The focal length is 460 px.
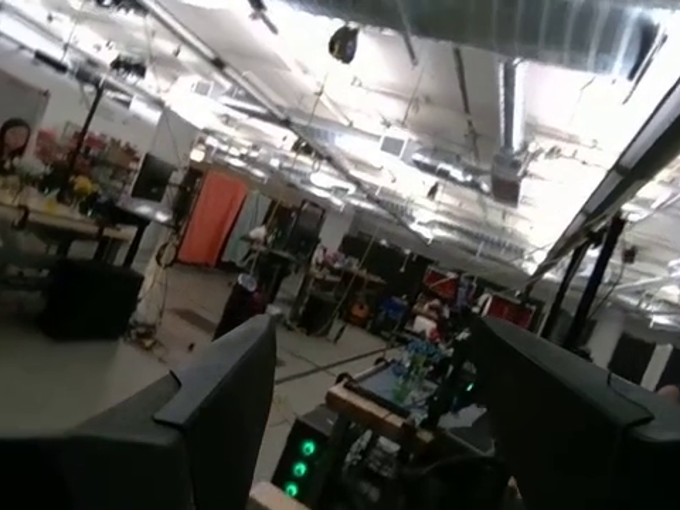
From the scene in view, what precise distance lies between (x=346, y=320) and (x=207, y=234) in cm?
206.6

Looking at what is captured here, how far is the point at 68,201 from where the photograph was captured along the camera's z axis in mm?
3486

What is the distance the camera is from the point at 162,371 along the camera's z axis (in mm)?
3420

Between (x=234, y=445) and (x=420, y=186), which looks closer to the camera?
(x=234, y=445)

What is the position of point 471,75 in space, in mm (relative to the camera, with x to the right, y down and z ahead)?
(1020, -1397, 3576)

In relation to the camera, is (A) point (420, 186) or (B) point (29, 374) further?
(A) point (420, 186)

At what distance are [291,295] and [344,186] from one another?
62.12 inches

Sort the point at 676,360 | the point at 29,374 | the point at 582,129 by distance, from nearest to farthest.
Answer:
the point at 29,374 → the point at 582,129 → the point at 676,360

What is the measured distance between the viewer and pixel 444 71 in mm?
3613

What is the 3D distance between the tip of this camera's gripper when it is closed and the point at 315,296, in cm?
591.5

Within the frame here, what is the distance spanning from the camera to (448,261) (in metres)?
5.75

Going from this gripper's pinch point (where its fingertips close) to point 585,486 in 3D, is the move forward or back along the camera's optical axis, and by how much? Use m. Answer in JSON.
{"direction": "back", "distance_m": 0.044}

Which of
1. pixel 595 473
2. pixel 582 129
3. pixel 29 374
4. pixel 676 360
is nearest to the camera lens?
pixel 595 473

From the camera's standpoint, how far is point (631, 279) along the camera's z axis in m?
5.10

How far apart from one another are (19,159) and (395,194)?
4.00m

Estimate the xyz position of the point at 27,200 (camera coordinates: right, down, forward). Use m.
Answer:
(-2.094, -0.367, 3.044)

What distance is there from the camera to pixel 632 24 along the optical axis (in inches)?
76.16

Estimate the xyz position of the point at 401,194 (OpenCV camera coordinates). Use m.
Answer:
(0.779, -0.765, 5.840)

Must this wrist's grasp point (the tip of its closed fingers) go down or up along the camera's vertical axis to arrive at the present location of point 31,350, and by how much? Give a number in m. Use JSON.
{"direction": "down", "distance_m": 0.599}

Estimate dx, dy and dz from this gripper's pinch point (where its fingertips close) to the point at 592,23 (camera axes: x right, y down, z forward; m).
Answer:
(1.100, -1.037, 1.896)

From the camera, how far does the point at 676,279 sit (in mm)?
4886

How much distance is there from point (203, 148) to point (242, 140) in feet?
1.61

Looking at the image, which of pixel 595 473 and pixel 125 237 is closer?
pixel 595 473

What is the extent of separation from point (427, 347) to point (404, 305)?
3.79m

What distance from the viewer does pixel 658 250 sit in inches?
199.71

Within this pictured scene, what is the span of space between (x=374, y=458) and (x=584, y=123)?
9.472ft

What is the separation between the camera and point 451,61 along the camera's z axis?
11.204 feet
